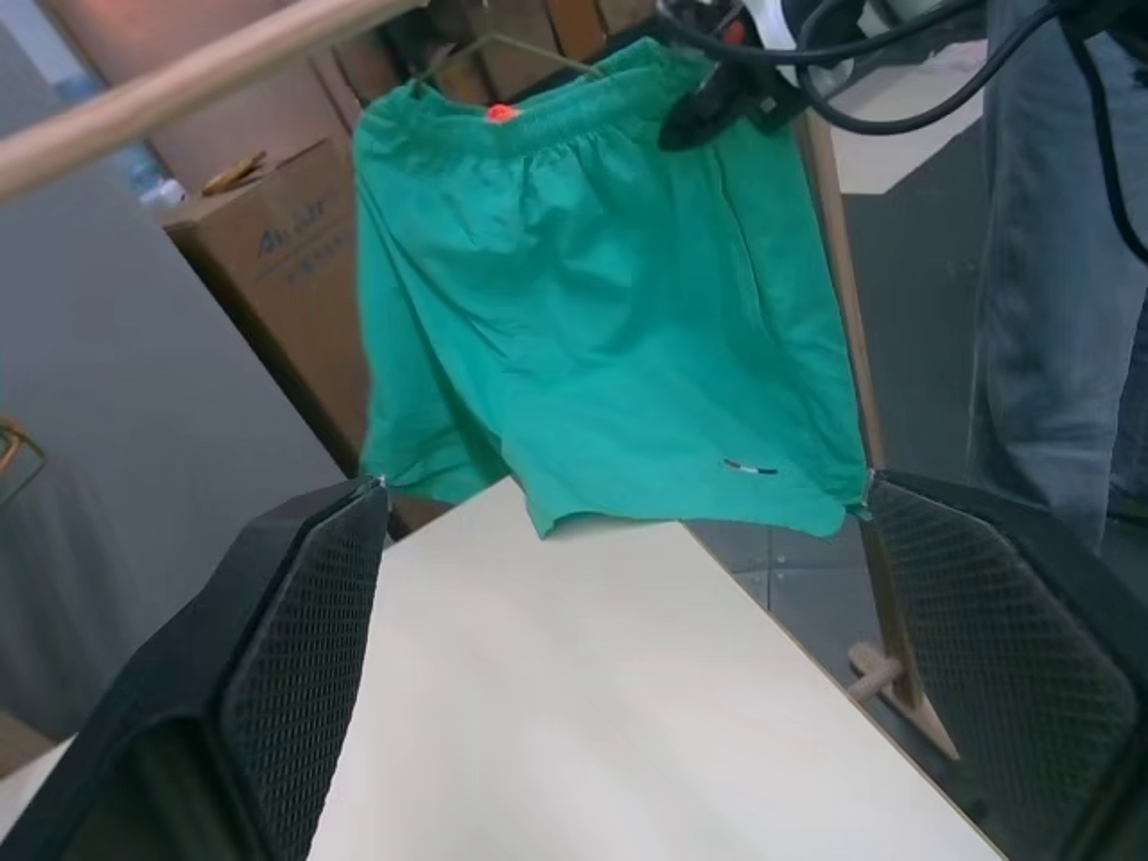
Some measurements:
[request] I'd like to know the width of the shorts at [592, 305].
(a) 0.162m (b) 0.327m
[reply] b
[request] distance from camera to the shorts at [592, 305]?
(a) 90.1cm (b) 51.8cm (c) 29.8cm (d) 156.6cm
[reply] b
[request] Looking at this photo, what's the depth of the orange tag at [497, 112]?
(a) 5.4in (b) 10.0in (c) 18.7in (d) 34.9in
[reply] c
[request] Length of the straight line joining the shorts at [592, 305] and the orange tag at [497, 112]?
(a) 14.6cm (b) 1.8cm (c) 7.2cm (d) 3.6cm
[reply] a
